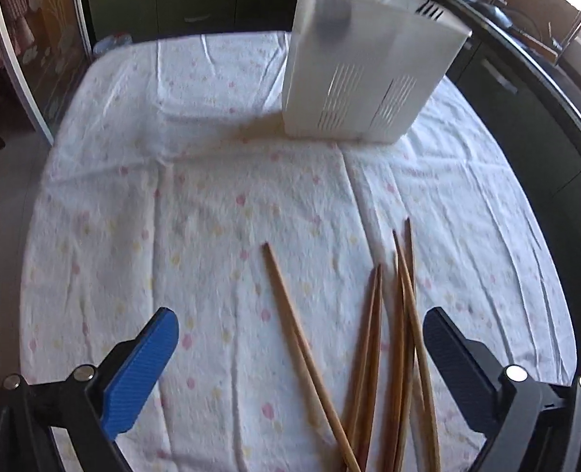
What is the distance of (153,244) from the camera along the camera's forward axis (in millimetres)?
217

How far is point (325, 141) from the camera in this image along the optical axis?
11.37 inches

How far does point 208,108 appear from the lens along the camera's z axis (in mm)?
289

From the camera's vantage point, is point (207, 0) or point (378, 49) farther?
point (207, 0)

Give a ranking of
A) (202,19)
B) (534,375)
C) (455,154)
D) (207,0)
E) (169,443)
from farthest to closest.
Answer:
(202,19), (207,0), (455,154), (534,375), (169,443)

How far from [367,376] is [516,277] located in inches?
8.32

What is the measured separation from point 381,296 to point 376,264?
1.08 inches

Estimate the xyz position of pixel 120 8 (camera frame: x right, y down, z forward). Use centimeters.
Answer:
(-97.3, -126.4, 109.1)

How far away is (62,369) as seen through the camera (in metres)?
0.16

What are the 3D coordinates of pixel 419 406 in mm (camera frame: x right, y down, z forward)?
(100, 137, 191)

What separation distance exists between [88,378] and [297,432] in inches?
6.31

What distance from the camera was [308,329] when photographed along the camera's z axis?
21.0 cm

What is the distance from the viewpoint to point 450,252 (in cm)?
25.8

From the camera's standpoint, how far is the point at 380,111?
0.25 metres

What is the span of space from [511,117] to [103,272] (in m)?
0.80

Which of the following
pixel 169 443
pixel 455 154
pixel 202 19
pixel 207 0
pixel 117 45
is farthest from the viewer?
pixel 202 19

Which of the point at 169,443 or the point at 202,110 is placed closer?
the point at 169,443

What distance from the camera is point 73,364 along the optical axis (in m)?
0.16

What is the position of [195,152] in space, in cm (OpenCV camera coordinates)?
(-8.9, -7.8, 26.1)

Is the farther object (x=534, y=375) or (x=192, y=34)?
(x=192, y=34)

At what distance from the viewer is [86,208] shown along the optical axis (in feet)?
0.72

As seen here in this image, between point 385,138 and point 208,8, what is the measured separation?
1702mm

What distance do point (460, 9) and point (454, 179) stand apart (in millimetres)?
631
